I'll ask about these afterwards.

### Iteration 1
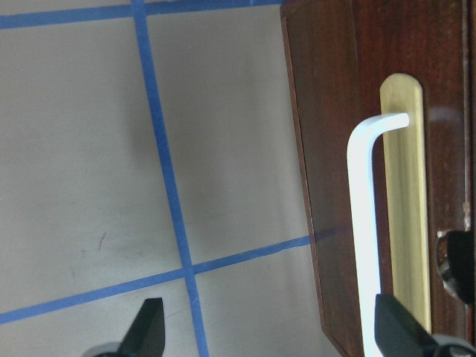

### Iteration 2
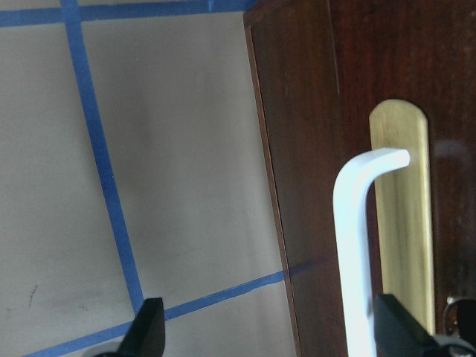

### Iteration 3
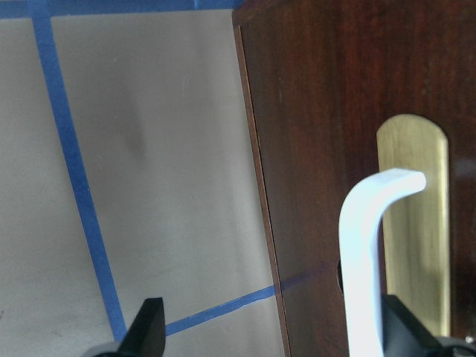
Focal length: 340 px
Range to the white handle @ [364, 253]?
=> Roughly 12.4 centimeters
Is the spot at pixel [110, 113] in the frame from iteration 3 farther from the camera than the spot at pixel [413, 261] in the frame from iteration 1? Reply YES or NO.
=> YES
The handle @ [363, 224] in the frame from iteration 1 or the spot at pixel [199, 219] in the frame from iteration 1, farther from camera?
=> The spot at pixel [199, 219] in the frame from iteration 1
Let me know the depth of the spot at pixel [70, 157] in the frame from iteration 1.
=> Roughly 29.5 centimeters
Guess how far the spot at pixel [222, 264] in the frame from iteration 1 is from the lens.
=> Roughly 34.9 centimeters
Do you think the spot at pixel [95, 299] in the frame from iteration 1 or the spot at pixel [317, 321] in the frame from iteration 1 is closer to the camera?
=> The spot at pixel [95, 299] in the frame from iteration 1
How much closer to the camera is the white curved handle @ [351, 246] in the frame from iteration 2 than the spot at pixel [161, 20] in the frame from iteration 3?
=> 9.1 centimeters
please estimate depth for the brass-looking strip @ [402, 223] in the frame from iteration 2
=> Roughly 15.6 centimeters
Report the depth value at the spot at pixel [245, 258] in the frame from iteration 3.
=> Roughly 29.3 centimeters
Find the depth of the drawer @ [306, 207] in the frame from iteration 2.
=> Roughly 25.3 centimeters
